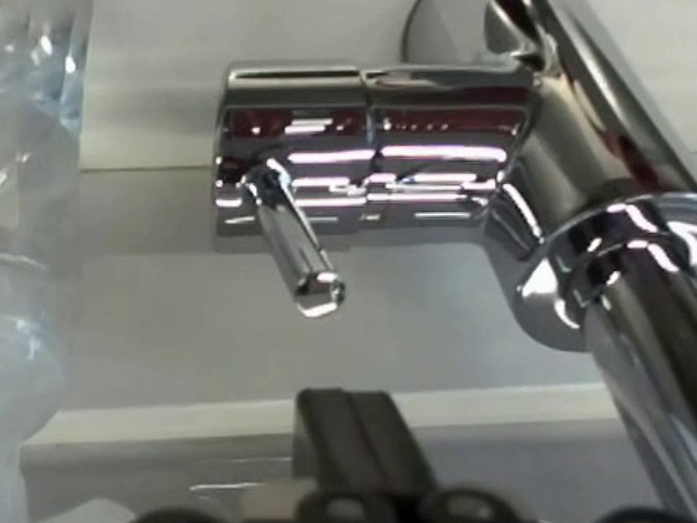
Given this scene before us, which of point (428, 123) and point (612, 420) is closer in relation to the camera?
point (428, 123)

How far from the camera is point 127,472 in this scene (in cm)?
27.5

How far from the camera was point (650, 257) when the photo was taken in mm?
255

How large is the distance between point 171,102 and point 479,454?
0.462ft

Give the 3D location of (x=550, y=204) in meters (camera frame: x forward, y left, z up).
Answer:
(0.265, -0.046, 0.013)

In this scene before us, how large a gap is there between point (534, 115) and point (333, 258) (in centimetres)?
8.0

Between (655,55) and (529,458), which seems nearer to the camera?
(529,458)

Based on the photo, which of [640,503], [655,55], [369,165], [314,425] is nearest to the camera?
[314,425]

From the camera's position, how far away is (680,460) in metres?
0.229

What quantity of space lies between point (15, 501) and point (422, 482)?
10.3cm

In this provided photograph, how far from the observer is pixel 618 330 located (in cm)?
25.0

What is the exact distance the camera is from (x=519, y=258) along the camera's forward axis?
0.271m

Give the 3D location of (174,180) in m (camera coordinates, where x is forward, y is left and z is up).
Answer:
(0.350, 0.057, 0.027)

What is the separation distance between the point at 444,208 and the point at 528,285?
0.029 m

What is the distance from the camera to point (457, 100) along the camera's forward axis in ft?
0.900

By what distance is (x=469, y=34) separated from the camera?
0.319 m

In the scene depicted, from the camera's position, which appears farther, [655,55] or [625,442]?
[655,55]

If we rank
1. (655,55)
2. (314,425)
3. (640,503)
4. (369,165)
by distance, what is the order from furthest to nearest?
1. (655,55)
2. (640,503)
3. (369,165)
4. (314,425)

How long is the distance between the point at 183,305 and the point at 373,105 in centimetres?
8.3

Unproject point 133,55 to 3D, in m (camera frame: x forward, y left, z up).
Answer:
(0.323, 0.065, 0.062)

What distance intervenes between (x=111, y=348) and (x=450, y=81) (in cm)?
11.3

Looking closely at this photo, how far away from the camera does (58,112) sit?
27.2cm

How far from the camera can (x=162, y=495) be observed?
0.273 meters
